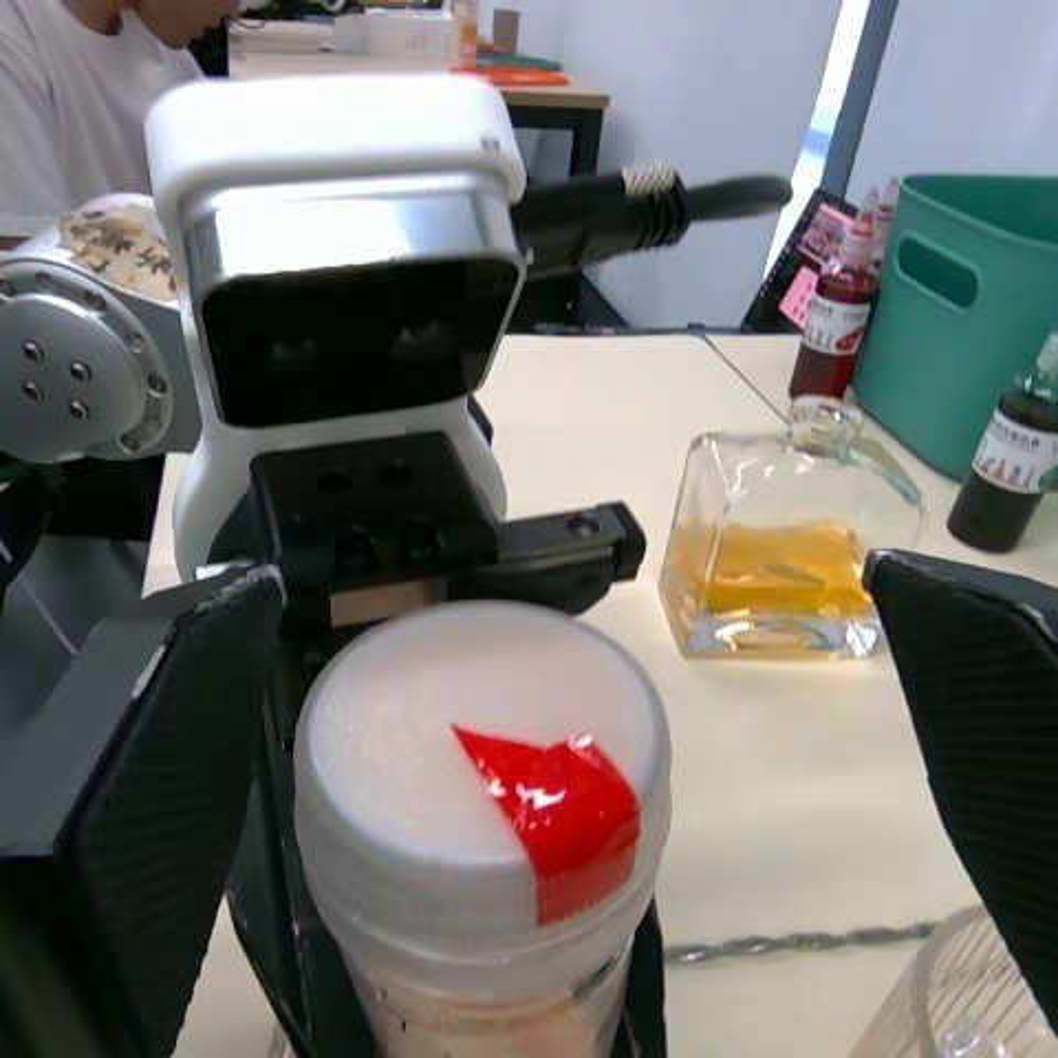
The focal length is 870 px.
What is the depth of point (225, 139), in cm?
10.0
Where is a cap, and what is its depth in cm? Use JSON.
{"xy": [479, 761], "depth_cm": 8.6}
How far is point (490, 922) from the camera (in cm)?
8.0
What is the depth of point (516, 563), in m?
0.129
